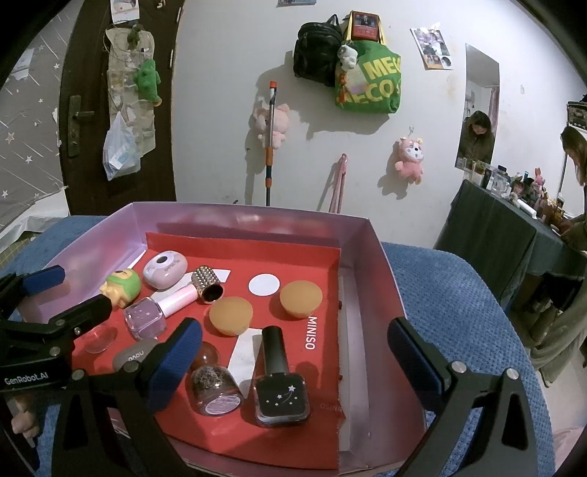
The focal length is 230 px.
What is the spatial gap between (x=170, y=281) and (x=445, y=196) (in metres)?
1.458

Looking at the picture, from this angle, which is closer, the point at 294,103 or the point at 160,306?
the point at 160,306

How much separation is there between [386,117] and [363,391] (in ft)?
4.088

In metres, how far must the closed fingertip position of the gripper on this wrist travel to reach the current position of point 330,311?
0.083

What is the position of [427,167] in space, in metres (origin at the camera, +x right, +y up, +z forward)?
(0.770, 0.502, 1.061)

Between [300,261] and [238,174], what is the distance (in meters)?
1.157

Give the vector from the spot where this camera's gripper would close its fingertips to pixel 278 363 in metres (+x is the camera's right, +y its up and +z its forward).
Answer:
(-0.012, -0.038, 0.011)

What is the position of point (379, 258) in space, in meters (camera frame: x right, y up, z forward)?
(0.071, -0.003, 0.178)

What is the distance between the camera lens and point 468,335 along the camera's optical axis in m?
0.179

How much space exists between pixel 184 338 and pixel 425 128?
1.369m

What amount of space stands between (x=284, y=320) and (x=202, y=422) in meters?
0.113

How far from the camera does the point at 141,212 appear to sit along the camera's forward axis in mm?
256

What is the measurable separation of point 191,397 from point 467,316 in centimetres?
29.4

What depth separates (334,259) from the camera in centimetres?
24.6

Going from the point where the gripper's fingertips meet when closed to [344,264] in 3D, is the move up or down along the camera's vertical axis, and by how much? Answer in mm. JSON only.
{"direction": "up", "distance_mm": 26}

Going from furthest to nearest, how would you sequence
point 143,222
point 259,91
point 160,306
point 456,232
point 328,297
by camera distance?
1. point 456,232
2. point 259,91
3. point 143,222
4. point 328,297
5. point 160,306

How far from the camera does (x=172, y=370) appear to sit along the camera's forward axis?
0.072 metres

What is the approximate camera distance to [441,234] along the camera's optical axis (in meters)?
1.262

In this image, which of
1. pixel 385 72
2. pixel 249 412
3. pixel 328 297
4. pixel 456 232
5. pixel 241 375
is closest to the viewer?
pixel 249 412

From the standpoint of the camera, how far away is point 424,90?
0.822 metres

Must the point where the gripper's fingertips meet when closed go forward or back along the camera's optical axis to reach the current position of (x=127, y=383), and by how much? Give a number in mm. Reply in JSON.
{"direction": "back", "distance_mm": 77}

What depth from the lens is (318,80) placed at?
2.779ft

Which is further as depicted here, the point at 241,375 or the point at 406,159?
the point at 406,159

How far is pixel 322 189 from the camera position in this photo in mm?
1235

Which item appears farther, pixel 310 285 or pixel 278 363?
pixel 310 285

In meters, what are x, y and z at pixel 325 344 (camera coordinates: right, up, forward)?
(0.026, -0.074, 0.175)

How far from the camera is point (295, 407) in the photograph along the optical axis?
112 mm
